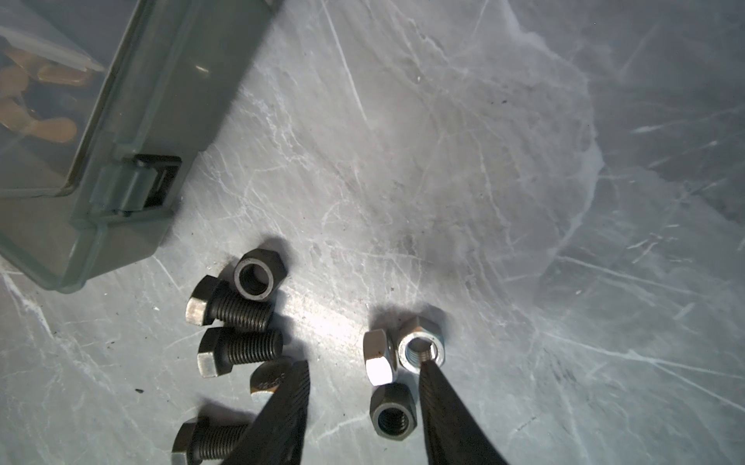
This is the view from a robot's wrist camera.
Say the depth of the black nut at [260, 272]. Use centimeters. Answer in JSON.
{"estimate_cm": 15.1}
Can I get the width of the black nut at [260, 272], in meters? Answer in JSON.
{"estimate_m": 0.023}
